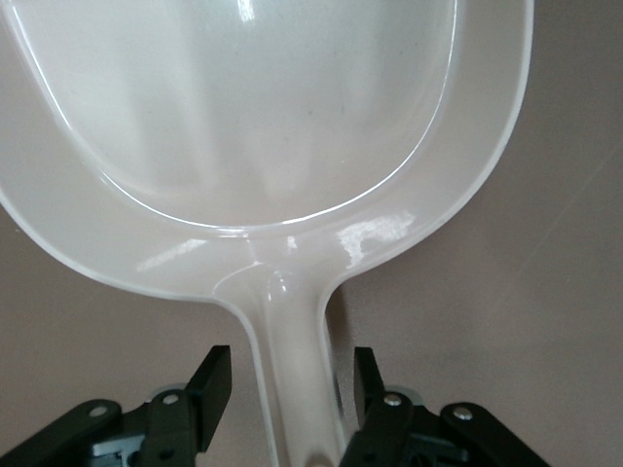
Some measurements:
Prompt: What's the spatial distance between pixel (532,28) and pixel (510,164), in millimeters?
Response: Roughly 65 mm

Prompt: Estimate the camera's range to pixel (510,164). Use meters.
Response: Roughly 0.195 m

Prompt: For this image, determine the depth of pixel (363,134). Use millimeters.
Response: Roughly 181 mm

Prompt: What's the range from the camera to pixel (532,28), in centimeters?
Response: Roughly 18.0 cm

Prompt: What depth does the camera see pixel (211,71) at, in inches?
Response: Roughly 6.8 in

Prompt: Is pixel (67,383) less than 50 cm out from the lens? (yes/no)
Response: Yes

